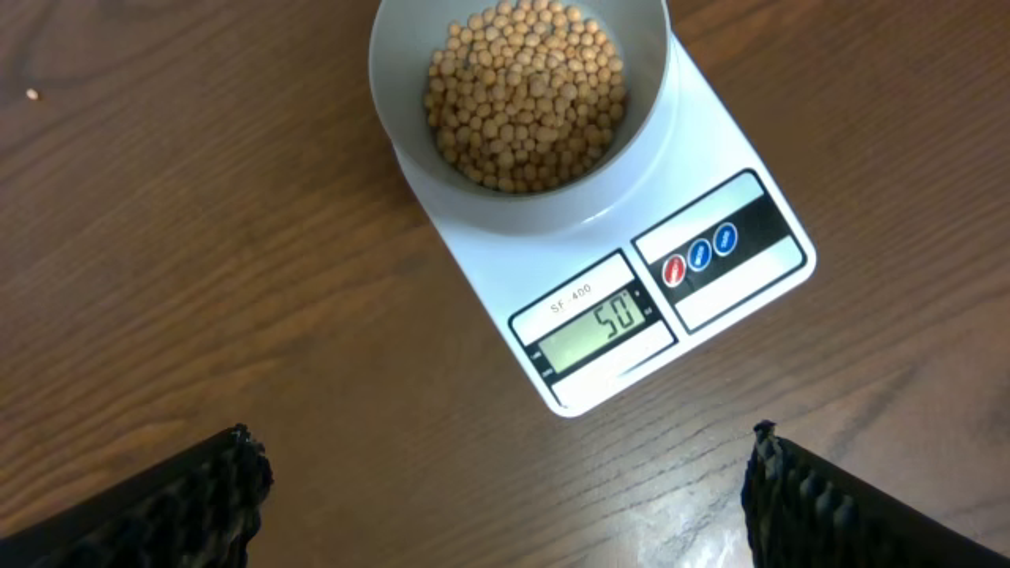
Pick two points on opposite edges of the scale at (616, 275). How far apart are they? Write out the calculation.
True size ≈ 15.1 cm
Opposite edges: (466, 277), (730, 116)
Apparent size = √((730 - 466)² + (277 - 116)²) = 309 px
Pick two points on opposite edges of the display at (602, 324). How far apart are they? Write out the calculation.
True size ≈ 5.2 cm
Opposite edges: (548, 358), (637, 304)
Apparent size = √((637 - 548)² + (358 - 304)²) = 104 px
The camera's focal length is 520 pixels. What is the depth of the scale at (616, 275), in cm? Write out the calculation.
Depth = focal length · true size / apparent size = 520 · 15.1 / 309 = 25.4 cm
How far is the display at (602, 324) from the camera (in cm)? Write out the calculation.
Depth = focal length · true size / apparent size = 520 · 5.2 / 104 = 26.0 cm
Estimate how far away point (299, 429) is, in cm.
29.6
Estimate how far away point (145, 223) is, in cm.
31.5
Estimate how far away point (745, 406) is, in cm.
26.2
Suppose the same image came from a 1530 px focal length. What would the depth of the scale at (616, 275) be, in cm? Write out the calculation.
Depth = focal length · true size / apparent size = 1530 · 15.1 / 309 = 74.8 cm
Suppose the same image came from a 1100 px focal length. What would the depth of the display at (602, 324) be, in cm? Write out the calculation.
Depth = focal length · true size / apparent size = 1100 · 5.2 / 104 = 55.0 cm
